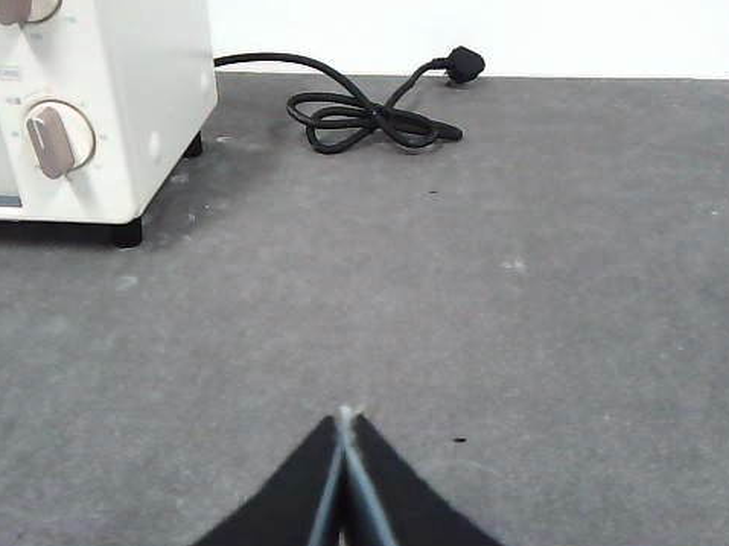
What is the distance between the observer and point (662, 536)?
24.9cm

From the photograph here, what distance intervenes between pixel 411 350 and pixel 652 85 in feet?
1.676

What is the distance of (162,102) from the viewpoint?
16.44 inches

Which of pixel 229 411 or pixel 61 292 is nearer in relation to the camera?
pixel 229 411

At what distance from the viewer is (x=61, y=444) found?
278mm

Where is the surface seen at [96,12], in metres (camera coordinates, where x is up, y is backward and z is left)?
(0.122, -0.325, 0.125)

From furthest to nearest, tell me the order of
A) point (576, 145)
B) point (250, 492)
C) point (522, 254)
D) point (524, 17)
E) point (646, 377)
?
point (524, 17) → point (576, 145) → point (522, 254) → point (646, 377) → point (250, 492)

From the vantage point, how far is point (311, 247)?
1.384 ft

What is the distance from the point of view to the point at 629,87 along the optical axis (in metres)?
0.704

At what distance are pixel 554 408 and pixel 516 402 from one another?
16 millimetres

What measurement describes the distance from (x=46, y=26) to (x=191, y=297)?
14.8 cm

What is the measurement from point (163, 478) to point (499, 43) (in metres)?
0.588

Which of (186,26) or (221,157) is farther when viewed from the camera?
(221,157)

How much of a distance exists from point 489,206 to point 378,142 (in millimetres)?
137

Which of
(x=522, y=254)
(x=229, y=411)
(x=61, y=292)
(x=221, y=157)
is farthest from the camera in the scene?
(x=221, y=157)

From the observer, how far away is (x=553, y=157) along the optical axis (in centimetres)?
54.9

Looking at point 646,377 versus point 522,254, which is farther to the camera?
point 522,254

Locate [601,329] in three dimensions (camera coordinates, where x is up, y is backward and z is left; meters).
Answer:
(-0.029, -0.355, -0.121)

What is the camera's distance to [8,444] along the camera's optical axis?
0.277m

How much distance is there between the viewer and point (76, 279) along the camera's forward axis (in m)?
0.384

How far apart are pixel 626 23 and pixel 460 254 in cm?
41.7

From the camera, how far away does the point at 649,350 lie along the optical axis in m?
0.342

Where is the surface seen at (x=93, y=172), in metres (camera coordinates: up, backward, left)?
(0.053, -0.365, 0.144)
